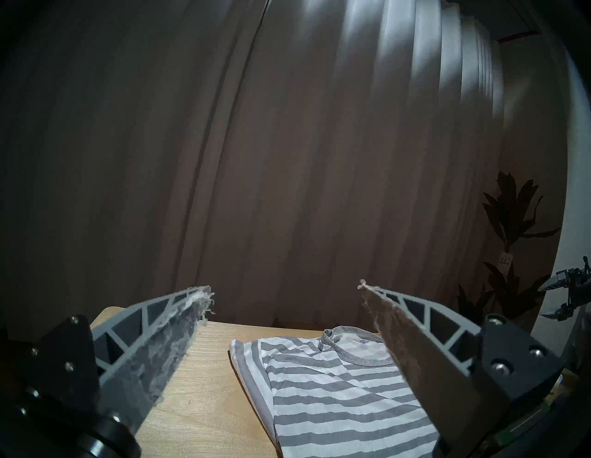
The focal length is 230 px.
| pixel (366, 57) observed depth | 104.8cm |
| pixel (342, 17) camera depth | 97.8cm |
| deeper of pixel (149, 294) and pixel (388, 30) | pixel (388, 30) |
| closer to viewer pixel (296, 381) vs pixel (341, 281) | pixel (296, 381) |
